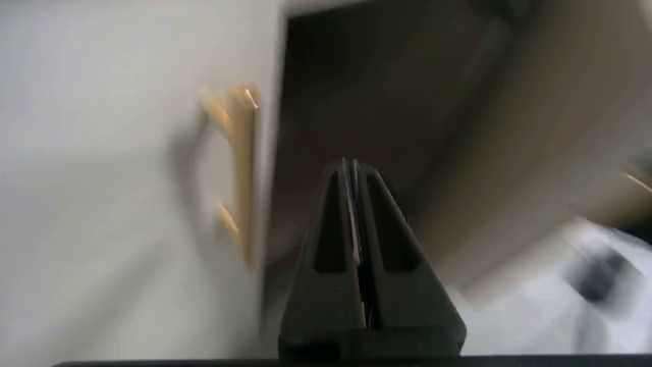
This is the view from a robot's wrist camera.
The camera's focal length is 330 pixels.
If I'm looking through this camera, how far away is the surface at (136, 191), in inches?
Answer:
5.9
